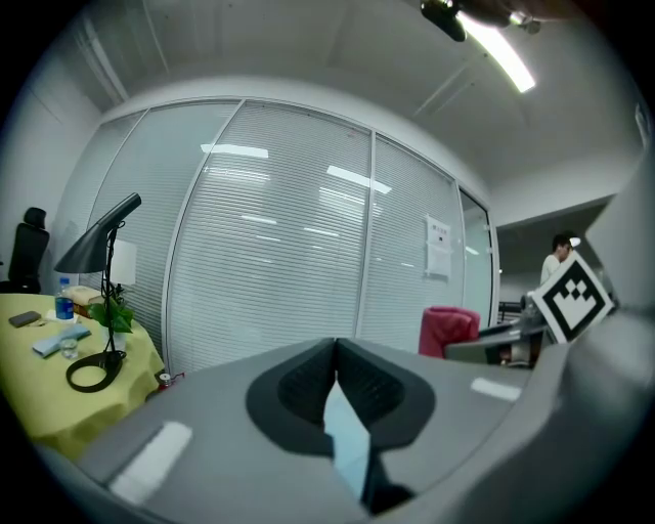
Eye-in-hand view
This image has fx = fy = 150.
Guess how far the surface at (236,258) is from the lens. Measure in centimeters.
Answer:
Approximately 79.4 cm.
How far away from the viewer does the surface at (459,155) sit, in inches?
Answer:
Approximately 65.0 in.
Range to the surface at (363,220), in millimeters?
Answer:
Approximately 1050 mm.
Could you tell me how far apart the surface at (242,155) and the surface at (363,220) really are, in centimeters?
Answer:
Approximately 95.8 cm.
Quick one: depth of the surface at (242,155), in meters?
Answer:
Approximately 0.837 m.
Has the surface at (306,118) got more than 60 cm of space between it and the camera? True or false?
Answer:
True.
